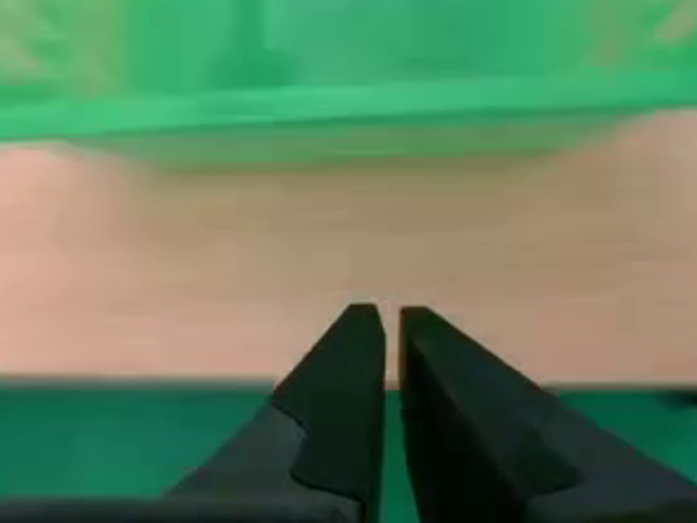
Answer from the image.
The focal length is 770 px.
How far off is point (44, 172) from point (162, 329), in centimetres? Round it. Roughly 4 centimetres in a straight line.
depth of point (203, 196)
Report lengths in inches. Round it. The camera is 6 inches from point (203, 196).
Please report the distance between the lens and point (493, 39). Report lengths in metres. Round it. 0.15 metres.
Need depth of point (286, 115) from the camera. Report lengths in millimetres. Roughly 97 millimetres from the viewpoint.
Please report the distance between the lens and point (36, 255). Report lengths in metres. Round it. Roughly 0.15 metres.
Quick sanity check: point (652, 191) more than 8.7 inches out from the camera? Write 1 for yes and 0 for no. 0
